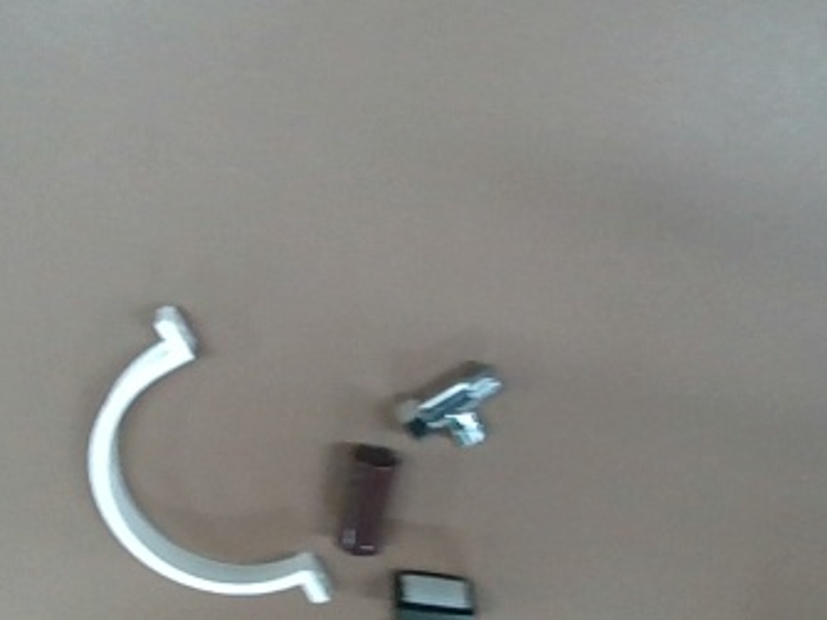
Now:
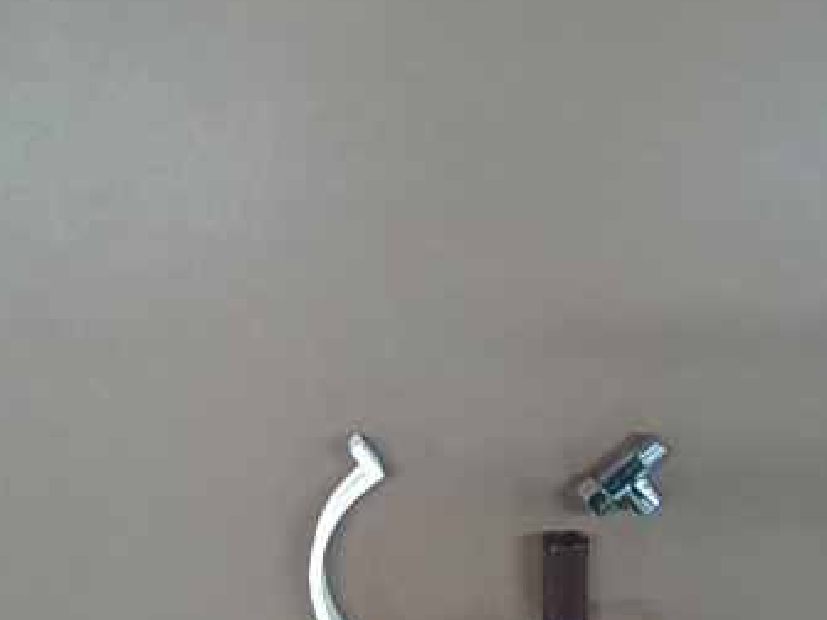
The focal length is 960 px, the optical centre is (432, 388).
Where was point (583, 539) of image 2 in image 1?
[395, 460]
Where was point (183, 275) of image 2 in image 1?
out of view
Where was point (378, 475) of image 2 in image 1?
[188, 355]
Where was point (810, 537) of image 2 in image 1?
[626, 497]
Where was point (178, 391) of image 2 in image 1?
out of view
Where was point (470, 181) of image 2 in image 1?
[345, 49]
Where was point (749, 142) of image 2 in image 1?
[661, 75]
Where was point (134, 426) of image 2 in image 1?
out of view
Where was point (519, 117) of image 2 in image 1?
out of view
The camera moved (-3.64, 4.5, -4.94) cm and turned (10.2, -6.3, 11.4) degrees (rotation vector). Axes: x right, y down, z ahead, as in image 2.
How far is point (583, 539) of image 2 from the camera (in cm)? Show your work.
Match in image 1: (395, 460)
Lens distortion: small
Without the rotation = (395, 460) rotated by (-10.2, 6.3, -11.4) degrees = (534, 631)
Shift in y = 631 - 539 = 92 px
Pixels from centre = 631 - 388 = 243 px
Depth = (focal length · move down - pixels from centre · move ahead) / shift = (960 · 4.5 - 243 · (-4.94)) / 92 = (4320 - (-1200.42)) / 92 = 5520.42 / 92 = 60.0 cm
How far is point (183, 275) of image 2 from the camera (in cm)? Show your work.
Match in image 1: out of view, so can't triangulate
Depth ≈ 57.3 cm
